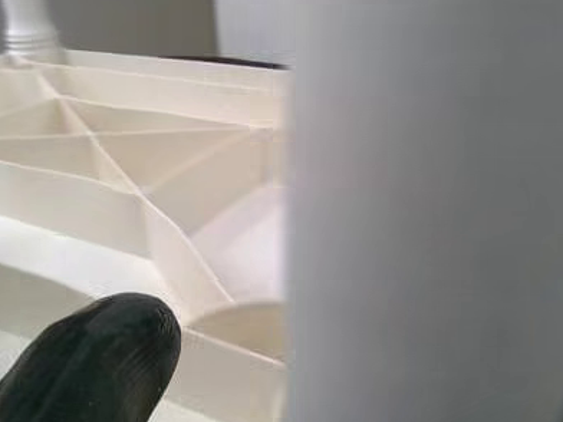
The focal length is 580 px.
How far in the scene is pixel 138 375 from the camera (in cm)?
7.7

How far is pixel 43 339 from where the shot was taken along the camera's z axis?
2.82 inches

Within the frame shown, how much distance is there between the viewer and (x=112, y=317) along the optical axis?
0.077 metres

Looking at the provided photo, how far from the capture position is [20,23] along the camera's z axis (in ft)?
1.640

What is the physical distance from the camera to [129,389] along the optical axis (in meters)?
0.074

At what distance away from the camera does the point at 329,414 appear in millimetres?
64

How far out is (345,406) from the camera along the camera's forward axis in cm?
6.2

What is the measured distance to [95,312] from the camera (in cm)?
7.9

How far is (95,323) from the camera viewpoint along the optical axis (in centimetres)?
7.5
